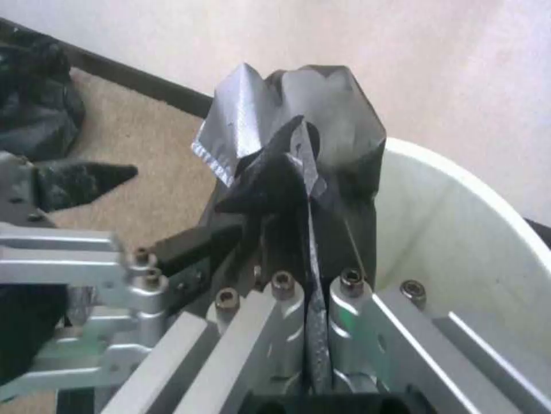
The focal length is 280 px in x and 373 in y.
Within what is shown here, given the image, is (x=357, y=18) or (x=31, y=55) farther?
(x=31, y=55)

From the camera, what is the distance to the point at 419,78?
403 mm

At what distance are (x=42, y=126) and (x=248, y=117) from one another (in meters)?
0.642

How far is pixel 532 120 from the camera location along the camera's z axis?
375 millimetres

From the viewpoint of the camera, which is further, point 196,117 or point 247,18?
point 196,117

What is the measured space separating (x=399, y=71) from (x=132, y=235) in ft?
1.679

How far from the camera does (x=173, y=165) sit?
1.994 ft

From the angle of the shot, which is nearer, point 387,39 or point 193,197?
point 387,39

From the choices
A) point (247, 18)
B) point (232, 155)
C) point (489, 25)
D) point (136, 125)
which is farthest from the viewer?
point (136, 125)

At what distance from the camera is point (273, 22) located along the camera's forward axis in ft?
1.464

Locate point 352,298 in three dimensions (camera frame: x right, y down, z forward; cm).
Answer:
(2.5, 2.3, 9.3)

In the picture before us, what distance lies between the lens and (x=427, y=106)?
42.4cm

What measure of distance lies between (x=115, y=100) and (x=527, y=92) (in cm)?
81.1

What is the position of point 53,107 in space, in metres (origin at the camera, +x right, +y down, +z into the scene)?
(-0.494, -0.164, 0.604)

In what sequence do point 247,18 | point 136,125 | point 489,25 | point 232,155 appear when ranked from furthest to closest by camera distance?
point 136,125 > point 247,18 > point 489,25 > point 232,155

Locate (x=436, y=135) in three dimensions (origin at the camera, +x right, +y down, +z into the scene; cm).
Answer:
(25.7, -8.7, 44.8)

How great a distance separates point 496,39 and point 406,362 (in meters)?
0.397

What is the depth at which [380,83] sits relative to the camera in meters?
0.434

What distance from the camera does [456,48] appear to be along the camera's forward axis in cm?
35.9

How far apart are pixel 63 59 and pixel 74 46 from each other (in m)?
0.037

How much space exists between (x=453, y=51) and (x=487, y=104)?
0.080 metres

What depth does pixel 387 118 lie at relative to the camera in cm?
46.6

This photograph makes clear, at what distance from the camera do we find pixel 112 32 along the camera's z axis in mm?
612
